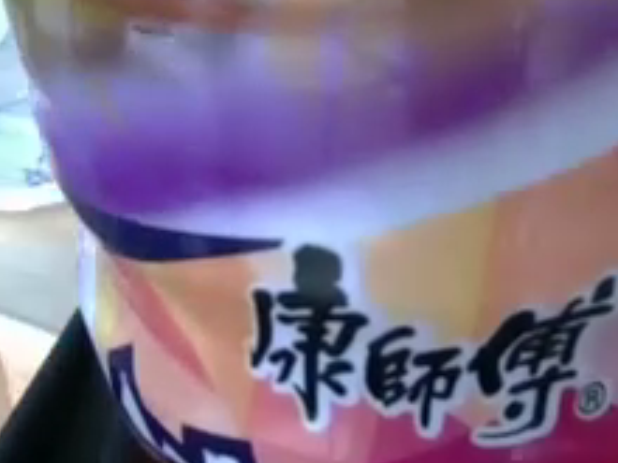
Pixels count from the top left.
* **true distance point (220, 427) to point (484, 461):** 2.1 cm
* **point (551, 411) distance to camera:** 7.2 cm
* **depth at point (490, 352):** 6.8 cm
